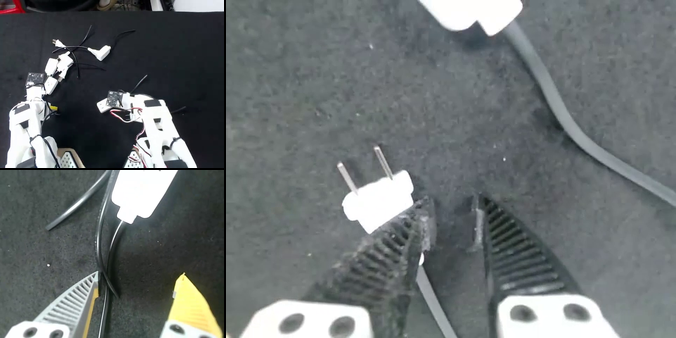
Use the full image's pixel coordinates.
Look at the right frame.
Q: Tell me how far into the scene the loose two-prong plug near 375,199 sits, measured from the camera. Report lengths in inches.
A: 4.5in.
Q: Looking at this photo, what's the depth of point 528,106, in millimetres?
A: 113mm.
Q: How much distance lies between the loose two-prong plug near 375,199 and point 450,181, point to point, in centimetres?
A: 2.8cm.
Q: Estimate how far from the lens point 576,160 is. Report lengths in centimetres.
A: 12.7cm.
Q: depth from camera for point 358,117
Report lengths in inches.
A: 4.0in.
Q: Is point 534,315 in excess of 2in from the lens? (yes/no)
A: Yes.
